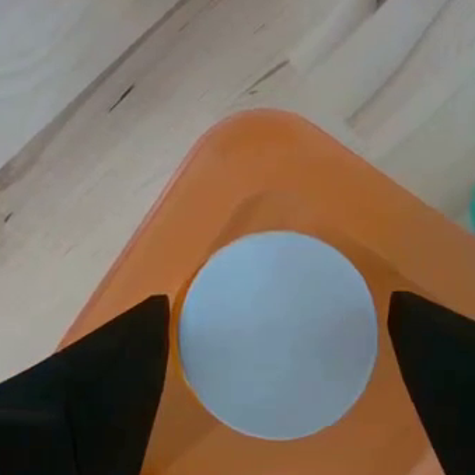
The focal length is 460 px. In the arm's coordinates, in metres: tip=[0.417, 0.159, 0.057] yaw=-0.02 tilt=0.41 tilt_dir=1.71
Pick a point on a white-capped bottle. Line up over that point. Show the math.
White-capped bottle: at (276, 332)
Spot straight below the gripper: (277, 313)
Error right in the image ≈ 0.000 m
Error up in the image ≈ -0.003 m
Image right, in the arm's axes = (cos(yaw), sin(yaw)) = (cos(-0.02), sin(-0.02)) = (1.000, -0.020)
Image up, in the arm's axes = (-sin(yaw), cos(yaw)) = (0.020, 1.000)
Move = error right × image right + error up × image up = 0.000 × (1.000, -0.020) + (-0.003) × (0.020, 1.000) = (0.000, -0.003) m
New position = tip + move = (0.417, 0.159) + (0.000, -0.003) = (0.417, 0.156) m
Length of the move = √(0.000² + (-0.003)²) = 0.003 m
Lined up to begin with (within 0.02 m)? 0.003 < 0.02, so yes
